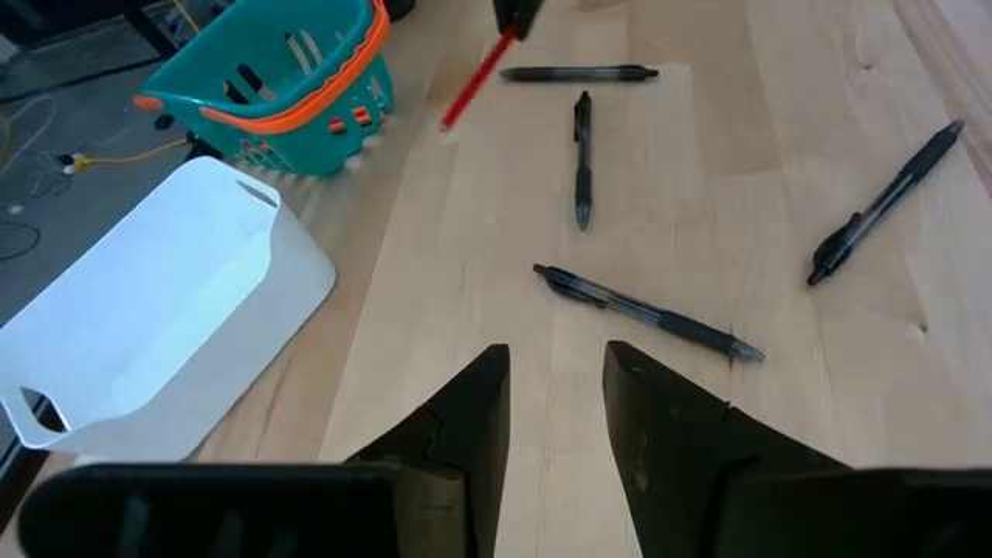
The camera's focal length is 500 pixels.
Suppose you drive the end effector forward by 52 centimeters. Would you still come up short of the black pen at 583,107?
no
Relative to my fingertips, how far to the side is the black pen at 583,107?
right 54 millimeters
